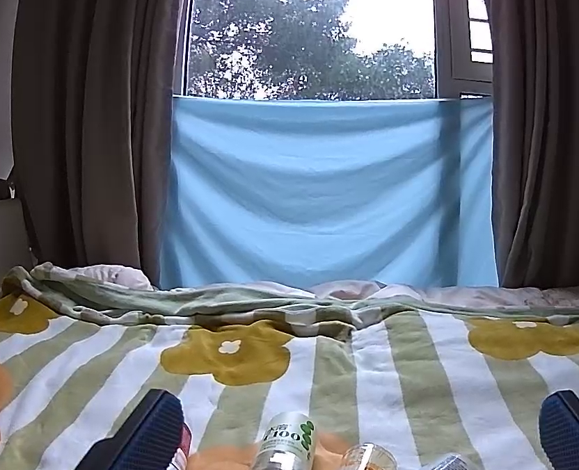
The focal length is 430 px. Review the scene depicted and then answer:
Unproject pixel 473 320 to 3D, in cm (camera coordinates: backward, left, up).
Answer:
(-76.2, -35.5, -16.5)

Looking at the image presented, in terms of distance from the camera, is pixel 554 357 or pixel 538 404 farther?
pixel 554 357

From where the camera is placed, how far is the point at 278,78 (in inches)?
53.38

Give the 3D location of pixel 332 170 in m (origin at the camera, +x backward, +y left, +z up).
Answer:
(-1.335, -0.134, 0.203)

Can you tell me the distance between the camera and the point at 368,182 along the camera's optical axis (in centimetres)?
132.6

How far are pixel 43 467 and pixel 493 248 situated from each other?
4.200 ft

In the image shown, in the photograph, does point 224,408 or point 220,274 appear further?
point 220,274

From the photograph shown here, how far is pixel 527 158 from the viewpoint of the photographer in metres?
1.076

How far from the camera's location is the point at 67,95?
1185mm

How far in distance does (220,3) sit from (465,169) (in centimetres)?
101.4

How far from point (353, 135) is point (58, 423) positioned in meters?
1.132

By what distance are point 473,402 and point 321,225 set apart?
0.878 meters

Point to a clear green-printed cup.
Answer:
[282, 462]

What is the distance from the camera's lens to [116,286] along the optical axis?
0.970 m

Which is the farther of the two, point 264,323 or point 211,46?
point 211,46

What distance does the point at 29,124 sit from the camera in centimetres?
120.8

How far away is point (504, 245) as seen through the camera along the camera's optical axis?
45.42 inches

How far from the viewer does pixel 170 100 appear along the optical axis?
1.246m
